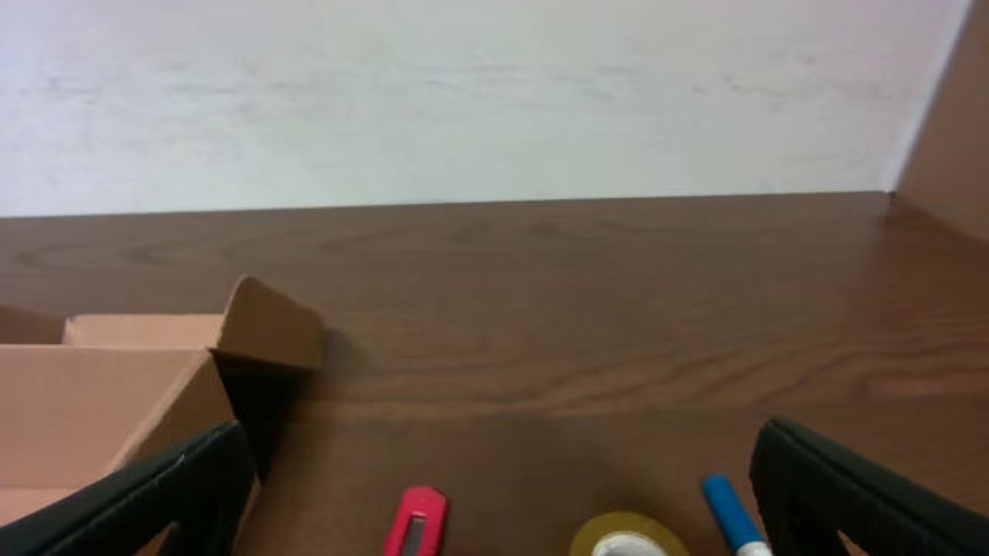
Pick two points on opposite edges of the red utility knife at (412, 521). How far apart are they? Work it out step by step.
Physical span ≈ 2.4 cm
Edge pixels: (396, 519), (442, 527)
Span in the image = sqrt((442 - 396)^2 + (527 - 519)^2) = 47 px
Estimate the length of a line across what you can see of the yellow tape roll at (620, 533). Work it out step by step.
Physical span ≈ 4.5 cm
Edge pixels: (577, 533), (672, 533)
Span in the image = 672 - 577 = 95 px
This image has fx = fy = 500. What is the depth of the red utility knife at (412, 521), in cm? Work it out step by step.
Depth = focal length * physical span / span in the image = 500 * 2.4 / 47 = 25.5 cm
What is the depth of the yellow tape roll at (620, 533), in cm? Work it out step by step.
Depth = focal length * physical span / span in the image = 500 * 4.5 / 95 = 23.7 cm
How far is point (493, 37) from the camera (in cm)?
50.4
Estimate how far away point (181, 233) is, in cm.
53.8
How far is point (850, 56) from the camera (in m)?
0.54
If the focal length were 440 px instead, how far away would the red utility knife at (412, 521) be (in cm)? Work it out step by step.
Depth = focal length * physical span / span in the image = 440 * 2.4 / 47 = 22.5 cm
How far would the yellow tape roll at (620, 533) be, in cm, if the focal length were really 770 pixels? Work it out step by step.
Depth = focal length * physical span / span in the image = 770 * 4.5 / 95 = 36.5 cm
